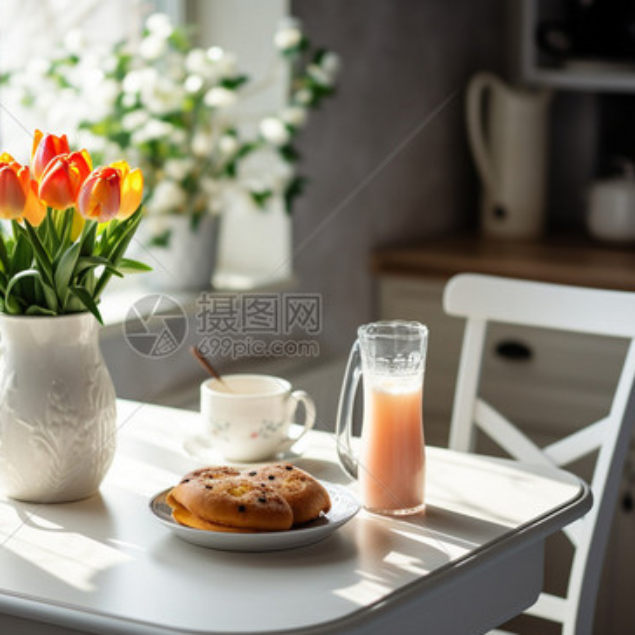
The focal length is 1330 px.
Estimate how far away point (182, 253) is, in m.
2.400
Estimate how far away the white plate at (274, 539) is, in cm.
126.4
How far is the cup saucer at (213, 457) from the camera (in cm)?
158.2
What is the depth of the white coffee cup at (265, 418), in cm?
154.3
